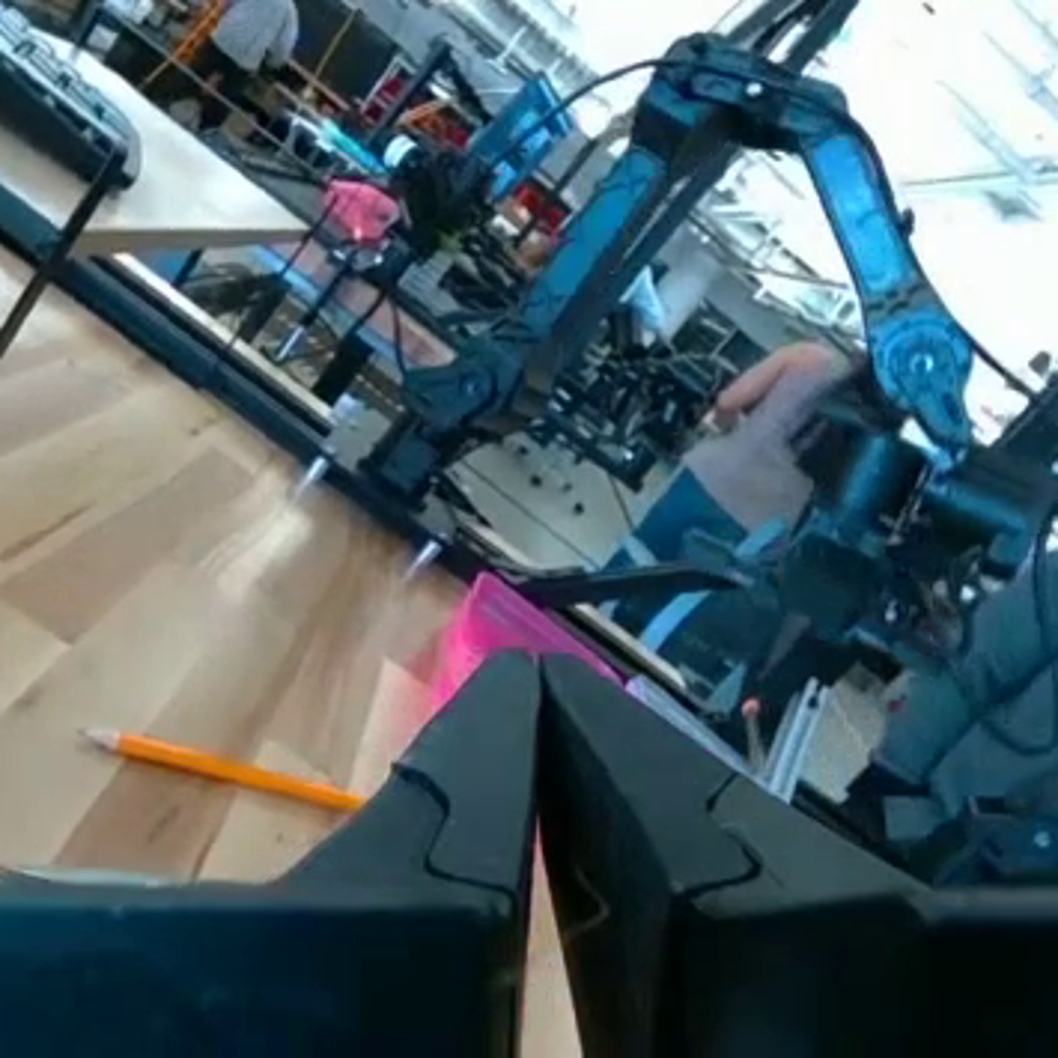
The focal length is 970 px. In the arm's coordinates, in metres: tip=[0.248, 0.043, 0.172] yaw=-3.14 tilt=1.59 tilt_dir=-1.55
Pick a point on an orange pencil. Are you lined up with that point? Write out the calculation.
Orange pencil: at (135, 746)
Spot straight below the gripper: below the image
Offset right in the image: about -0.022 m
Offset up in the image: about 0.225 m
Image right, in the arm's axes = (cos(yaw), sin(yaw)) = (cos(-3.14), sin(-3.14)) = (-1.000, -0.002)
Image up, in the arm's axes = (-sin(yaw), cos(yaw)) = (0.002, -1.000)
Move = offset right * image right + offset up * image up = -0.022 * (-1.000, -0.002) + 0.225 * (0.002, -1.000) = (0.022, -0.225) m
Goal = tip + move = (0.248, 0.043) + (0.022, -0.225) = (0.270, -0.182) m
Length of the move = sqrt(0.022^2 + (-0.225)^2) = 0.226 m
Lined up (within 0.02 m)? 0.226 >= 0.02, so no
